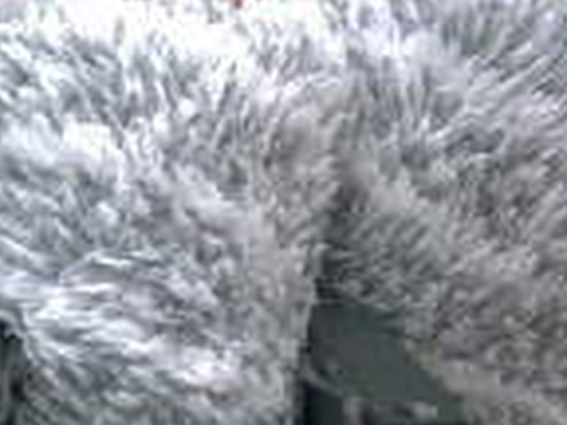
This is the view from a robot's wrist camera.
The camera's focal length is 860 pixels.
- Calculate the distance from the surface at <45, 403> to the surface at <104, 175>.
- 23 mm
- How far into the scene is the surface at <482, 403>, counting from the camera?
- 98 mm
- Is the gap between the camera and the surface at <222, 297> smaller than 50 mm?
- no
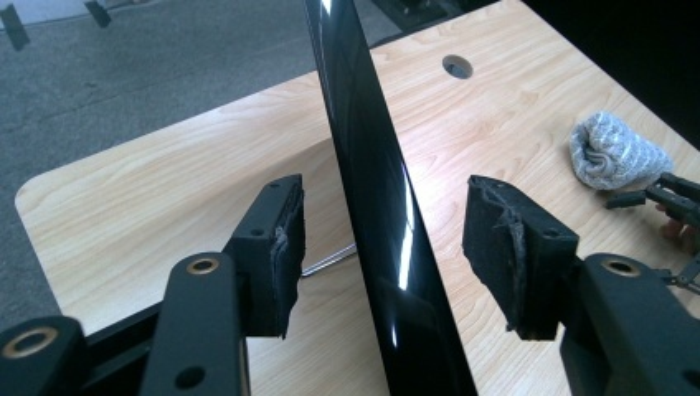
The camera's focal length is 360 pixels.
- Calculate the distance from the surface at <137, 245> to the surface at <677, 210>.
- 579 mm
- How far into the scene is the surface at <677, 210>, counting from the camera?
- 410 mm
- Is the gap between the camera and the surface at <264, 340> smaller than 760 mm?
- yes
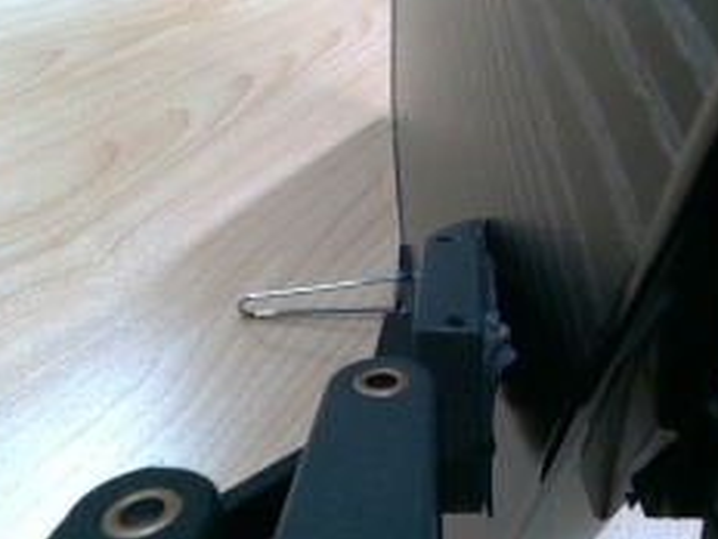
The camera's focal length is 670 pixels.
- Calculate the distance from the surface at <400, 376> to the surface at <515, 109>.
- 47 mm
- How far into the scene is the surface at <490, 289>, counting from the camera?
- 99 mm
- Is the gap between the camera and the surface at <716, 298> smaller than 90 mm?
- yes
